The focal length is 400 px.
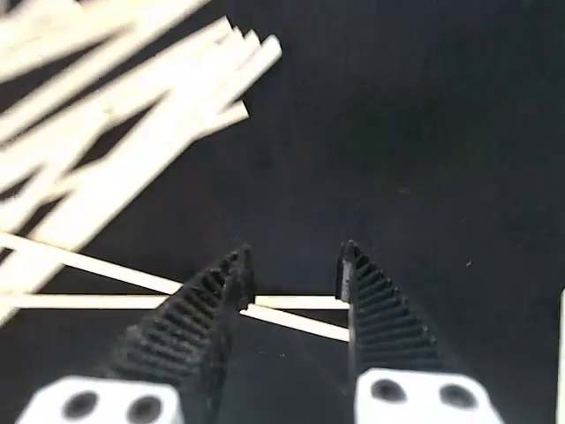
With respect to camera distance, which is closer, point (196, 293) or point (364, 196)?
point (196, 293)

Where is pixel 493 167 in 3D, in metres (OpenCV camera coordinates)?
(0.101, -0.018, 0.188)

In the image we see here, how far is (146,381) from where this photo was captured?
82 mm

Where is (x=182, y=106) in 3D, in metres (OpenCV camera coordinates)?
(-0.042, -0.044, 0.178)

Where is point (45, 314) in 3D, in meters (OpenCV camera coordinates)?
(-0.110, 0.051, 0.191)

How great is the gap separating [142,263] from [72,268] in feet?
0.105

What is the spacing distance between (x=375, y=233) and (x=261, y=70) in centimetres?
9.2

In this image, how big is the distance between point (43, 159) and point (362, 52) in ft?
0.491

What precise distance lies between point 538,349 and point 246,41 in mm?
212

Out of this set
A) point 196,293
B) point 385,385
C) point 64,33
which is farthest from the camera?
point 64,33

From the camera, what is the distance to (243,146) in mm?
181

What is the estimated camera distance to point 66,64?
0.171 m

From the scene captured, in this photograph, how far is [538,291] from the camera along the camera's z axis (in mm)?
201

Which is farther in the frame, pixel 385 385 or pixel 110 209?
pixel 110 209

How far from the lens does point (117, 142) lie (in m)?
0.179

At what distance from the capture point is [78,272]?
0.620 ft

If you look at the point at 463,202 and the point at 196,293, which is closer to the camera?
the point at 196,293

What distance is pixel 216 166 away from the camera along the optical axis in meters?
0.182

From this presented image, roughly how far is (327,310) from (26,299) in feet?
0.475

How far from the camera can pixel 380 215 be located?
0.623 feet

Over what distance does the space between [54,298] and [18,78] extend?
3.94 inches

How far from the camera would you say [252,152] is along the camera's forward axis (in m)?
0.182

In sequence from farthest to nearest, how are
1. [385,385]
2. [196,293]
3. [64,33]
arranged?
[64,33] → [196,293] → [385,385]
